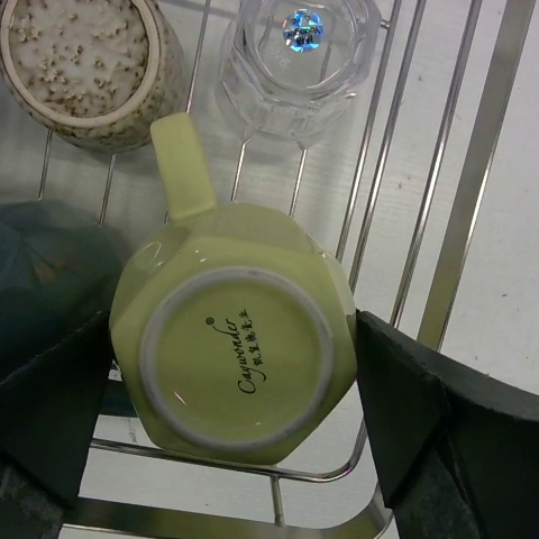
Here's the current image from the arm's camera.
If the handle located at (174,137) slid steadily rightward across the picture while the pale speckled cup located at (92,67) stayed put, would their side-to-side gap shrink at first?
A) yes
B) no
B
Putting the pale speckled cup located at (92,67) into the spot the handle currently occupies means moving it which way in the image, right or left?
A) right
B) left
A
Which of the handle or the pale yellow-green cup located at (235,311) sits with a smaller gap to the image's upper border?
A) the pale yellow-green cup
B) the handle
B
